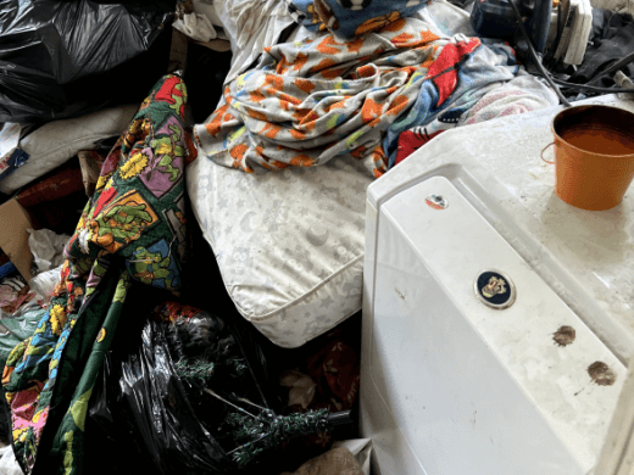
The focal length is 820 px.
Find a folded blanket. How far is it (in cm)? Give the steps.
Location: (332, 96)
Endpoints: (200, 143), (478, 45)
Span in pixels = sqrt((478 - 200)**2 + (143 - 45)**2) = 295 px
Actual span ~ 57.4 cm
Distance = focal length * actual span / span in pixels = 820 * 57.4 / 295 = 159.6 cm
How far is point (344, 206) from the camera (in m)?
1.551
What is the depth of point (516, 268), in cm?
110.2
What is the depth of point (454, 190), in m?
1.206
